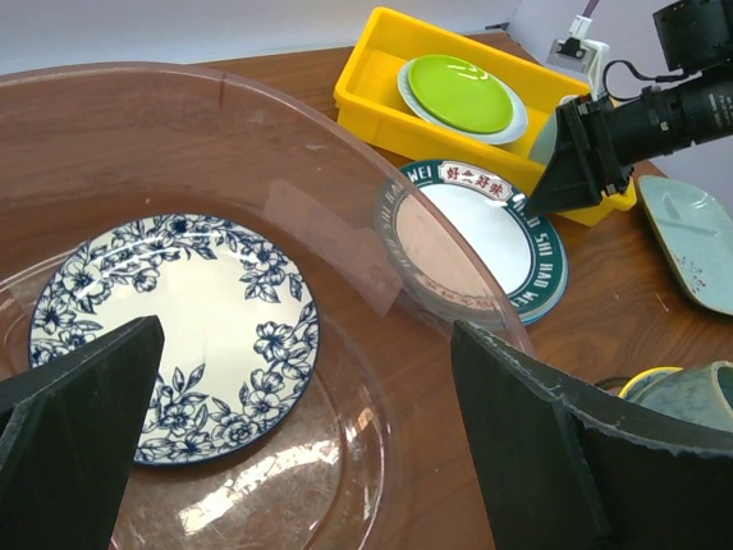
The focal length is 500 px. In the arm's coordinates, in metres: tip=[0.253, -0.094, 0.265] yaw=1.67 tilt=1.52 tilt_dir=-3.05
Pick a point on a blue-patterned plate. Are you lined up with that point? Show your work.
Blue-patterned plate: pixel (234, 305)
Going straight down, the gripper lands at: (240, 511)
Offset right in the picture ≈ -0.023 m
Offset up in the picture ≈ 0.156 m
Picture right, in the arm's axes = (cos(yaw), sin(yaw)) = (cos(1.67), sin(1.67)) = (-0.099, 0.995)
Picture up, in the arm's axes = (-sin(yaw), cos(yaw)) = (-0.995, -0.099)
Move = offset right × picture right + offset up × picture up = -0.023 × (-0.099, 0.995) + 0.156 × (-0.995, -0.099) = (-0.153, -0.038) m
Target = tip + move = (0.253, -0.094) + (-0.153, -0.038) = (0.100, -0.132) m
Distance to move = √((-0.153)² + (-0.038)²) = 0.158 m
Lined up (within 0.02 m)? 0.158 ≥ 0.02, so no
